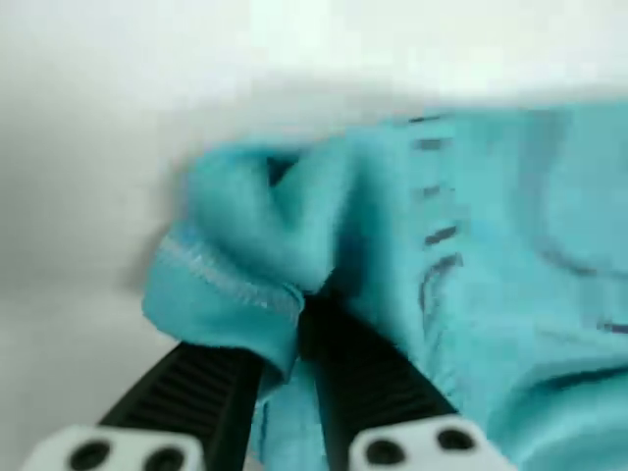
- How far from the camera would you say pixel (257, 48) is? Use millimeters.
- 114 mm.
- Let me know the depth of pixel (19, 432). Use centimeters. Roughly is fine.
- Pixel (19, 432) sits about 15 cm away.
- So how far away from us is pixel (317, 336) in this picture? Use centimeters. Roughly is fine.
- It's 11 cm away.
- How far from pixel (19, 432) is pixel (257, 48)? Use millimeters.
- Around 145 mm.
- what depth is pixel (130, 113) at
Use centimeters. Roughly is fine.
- 12 cm from the camera.
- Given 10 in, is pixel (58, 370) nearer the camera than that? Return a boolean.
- True
